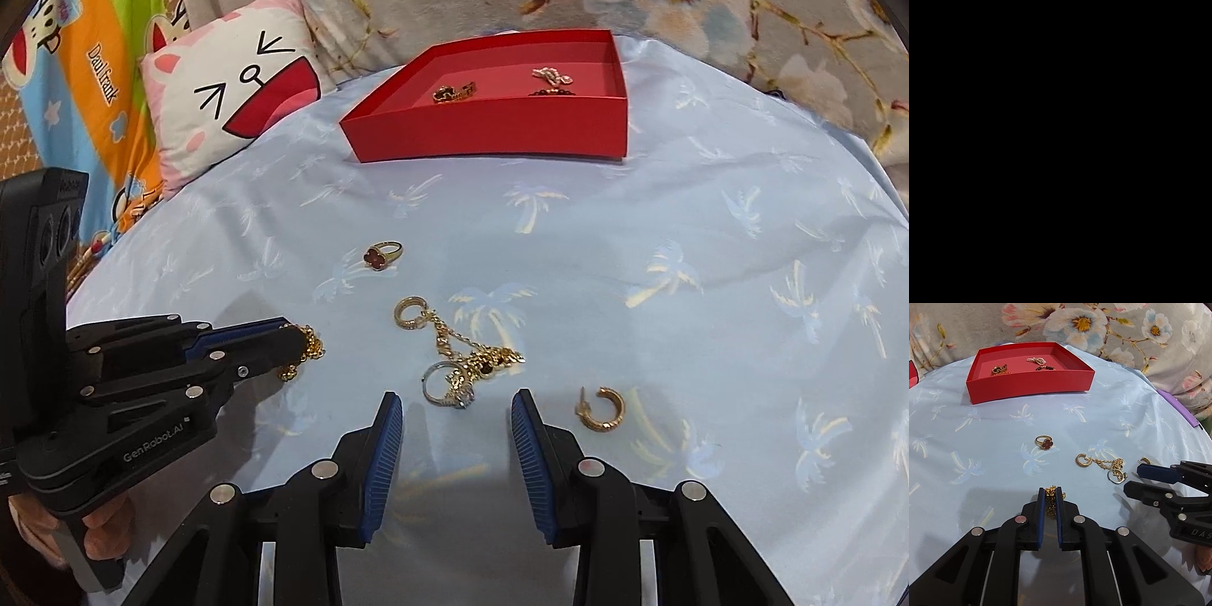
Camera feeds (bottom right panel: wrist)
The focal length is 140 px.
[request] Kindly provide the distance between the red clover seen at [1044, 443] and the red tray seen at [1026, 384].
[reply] Roughly 12.7 cm.
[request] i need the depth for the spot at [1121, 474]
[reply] Roughly 16.3 cm.
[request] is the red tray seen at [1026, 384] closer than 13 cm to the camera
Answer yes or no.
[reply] No.
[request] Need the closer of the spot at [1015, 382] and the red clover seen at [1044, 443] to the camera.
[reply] The red clover seen at [1044, 443].
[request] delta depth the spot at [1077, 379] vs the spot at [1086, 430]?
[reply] Roughly 4.1 cm.
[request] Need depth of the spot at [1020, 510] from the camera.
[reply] Roughly 11.7 cm.
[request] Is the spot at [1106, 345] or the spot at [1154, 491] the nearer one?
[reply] The spot at [1154, 491].
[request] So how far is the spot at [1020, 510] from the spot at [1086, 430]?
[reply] Roughly 14.6 cm.
